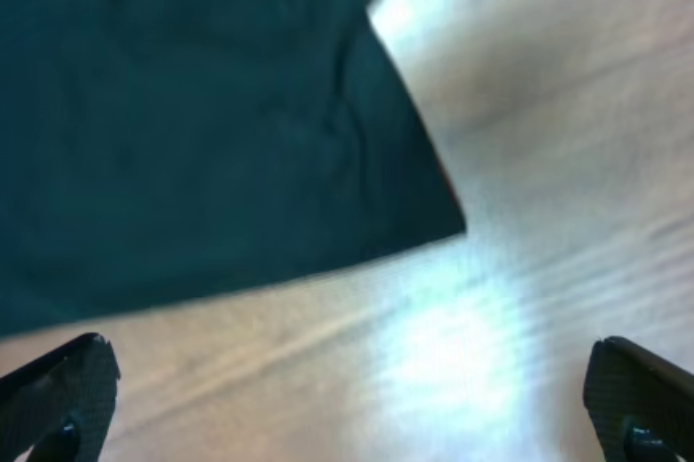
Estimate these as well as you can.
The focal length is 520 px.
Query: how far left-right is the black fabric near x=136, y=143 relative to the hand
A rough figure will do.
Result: left by 5 in
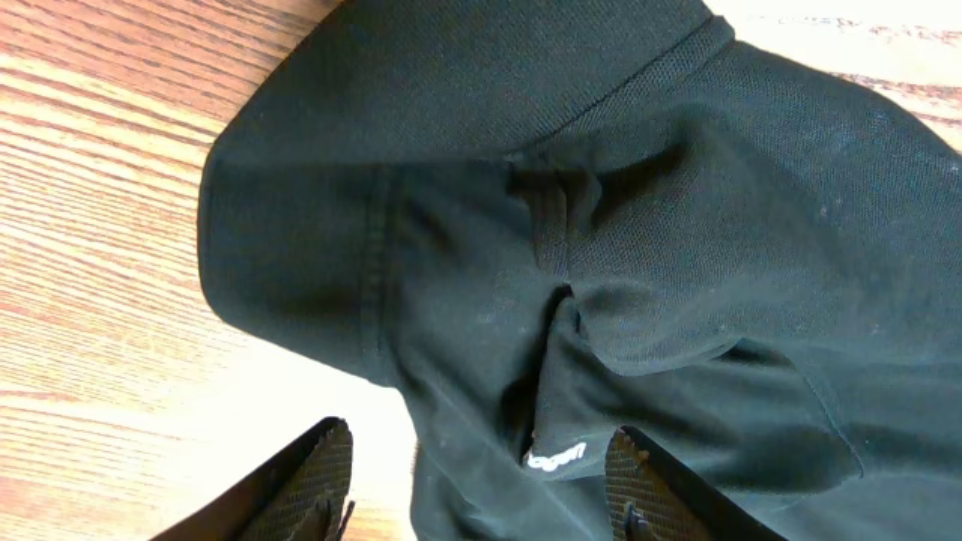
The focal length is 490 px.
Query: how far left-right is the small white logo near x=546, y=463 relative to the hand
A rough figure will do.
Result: right by 1 in
